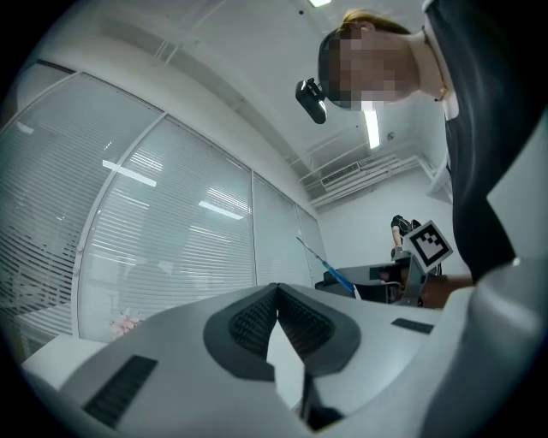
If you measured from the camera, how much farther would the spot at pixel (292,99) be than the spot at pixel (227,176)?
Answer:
375 mm
